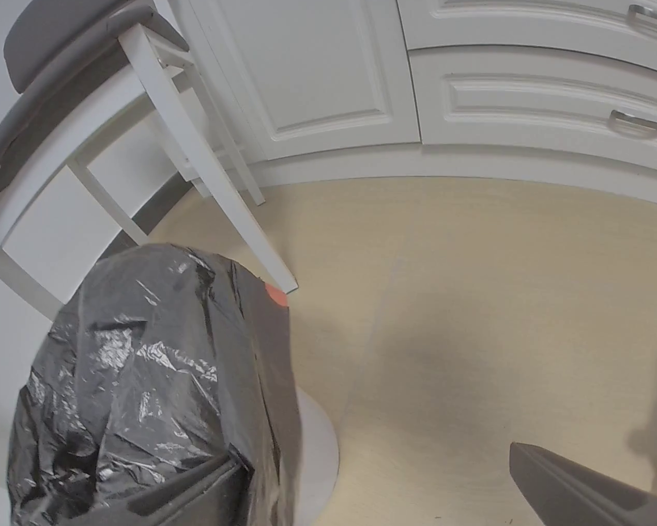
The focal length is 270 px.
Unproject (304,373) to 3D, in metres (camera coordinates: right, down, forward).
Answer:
(-0.036, 0.146, 0.344)

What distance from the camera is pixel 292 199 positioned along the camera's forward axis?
698 mm

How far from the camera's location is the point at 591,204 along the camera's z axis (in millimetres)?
362

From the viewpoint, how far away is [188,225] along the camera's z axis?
2.831ft

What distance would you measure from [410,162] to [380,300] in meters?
0.35

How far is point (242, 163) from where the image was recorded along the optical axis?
670mm

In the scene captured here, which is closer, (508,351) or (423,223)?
(508,351)

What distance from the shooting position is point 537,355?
0.24 m

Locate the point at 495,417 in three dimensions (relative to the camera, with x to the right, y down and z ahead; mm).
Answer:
(174, 159, 215)

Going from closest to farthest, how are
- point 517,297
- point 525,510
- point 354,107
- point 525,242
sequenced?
point 525,510, point 517,297, point 525,242, point 354,107

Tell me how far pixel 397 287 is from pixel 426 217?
6.66 inches

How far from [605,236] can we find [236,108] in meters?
0.81

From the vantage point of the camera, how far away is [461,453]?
0.20m

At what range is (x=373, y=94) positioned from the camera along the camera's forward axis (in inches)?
19.03

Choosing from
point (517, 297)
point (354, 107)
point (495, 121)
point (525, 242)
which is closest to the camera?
point (517, 297)

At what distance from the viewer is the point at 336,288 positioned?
16.87 inches

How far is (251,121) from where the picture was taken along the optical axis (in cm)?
63.8

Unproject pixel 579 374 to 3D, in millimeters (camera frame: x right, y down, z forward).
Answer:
(282, 116, 201)

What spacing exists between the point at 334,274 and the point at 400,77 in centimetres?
37.4

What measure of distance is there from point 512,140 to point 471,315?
1.165 feet

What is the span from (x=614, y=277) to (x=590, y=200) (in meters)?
0.20

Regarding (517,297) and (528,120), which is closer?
(517,297)
